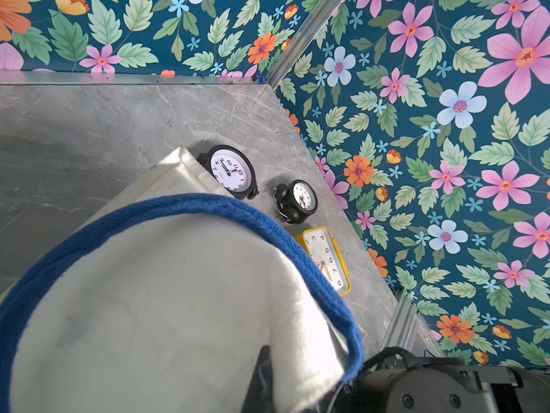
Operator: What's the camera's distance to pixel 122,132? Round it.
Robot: ~42 cm
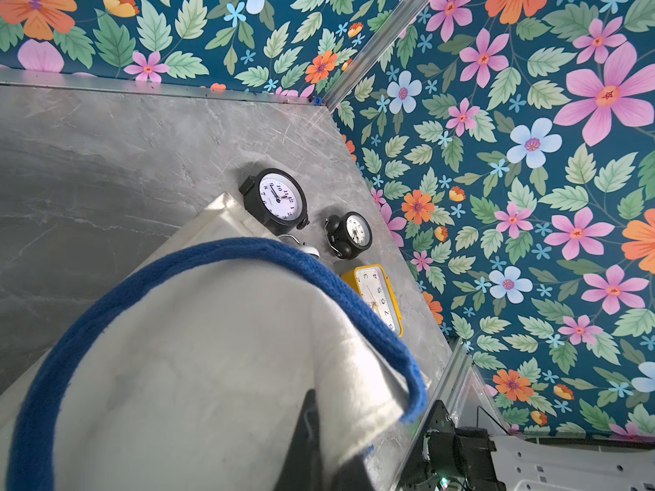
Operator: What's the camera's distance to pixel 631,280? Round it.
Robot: ~51 cm
